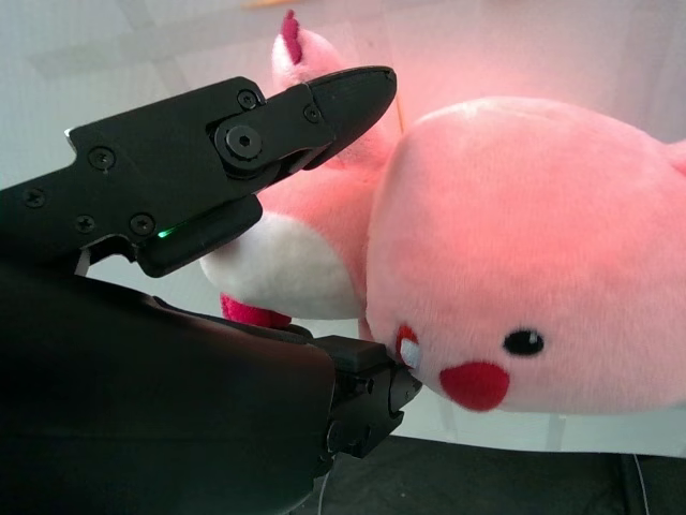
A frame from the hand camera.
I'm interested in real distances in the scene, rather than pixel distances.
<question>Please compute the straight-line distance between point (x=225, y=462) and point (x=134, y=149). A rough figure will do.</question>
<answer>roughly 2 inches</answer>
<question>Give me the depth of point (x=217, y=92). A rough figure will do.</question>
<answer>roughly 3 inches</answer>
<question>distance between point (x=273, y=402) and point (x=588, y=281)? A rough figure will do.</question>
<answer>roughly 3 inches</answer>
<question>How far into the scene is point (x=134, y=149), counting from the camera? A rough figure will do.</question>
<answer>roughly 3 inches</answer>
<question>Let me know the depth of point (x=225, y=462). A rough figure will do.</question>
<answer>roughly 3 inches</answer>
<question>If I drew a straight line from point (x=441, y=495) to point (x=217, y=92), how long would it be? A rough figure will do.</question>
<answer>roughly 32 inches</answer>
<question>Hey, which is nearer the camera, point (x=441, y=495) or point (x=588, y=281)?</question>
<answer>point (x=588, y=281)</answer>
